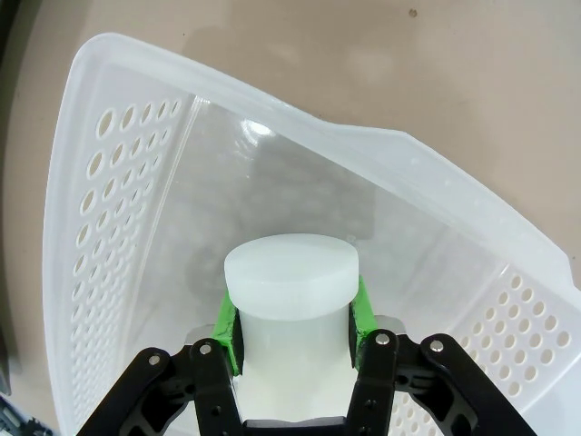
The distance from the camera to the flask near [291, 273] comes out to 0.116 m.
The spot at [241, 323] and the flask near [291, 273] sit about 0.031 m from each other.
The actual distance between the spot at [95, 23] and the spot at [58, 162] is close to 0.093 m.
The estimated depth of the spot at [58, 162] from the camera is 0.064 m.
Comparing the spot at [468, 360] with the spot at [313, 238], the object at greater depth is the spot at [313, 238].
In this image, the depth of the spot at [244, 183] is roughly 0.142 m.
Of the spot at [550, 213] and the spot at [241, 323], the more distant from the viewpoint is the spot at [550, 213].
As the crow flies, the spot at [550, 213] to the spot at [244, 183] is 0.170 m.
